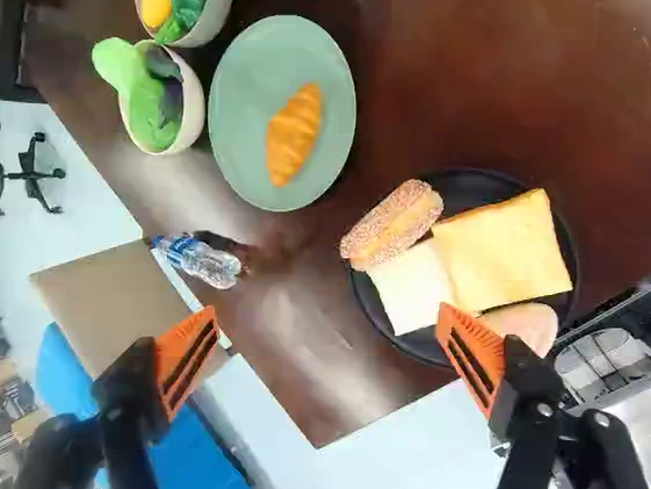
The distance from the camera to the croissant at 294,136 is 37.6 cm.
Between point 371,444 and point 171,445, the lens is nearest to point 371,444.
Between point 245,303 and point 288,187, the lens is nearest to point 288,187.
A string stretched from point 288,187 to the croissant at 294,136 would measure 7.9 cm.
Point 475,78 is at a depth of 31.1 cm.
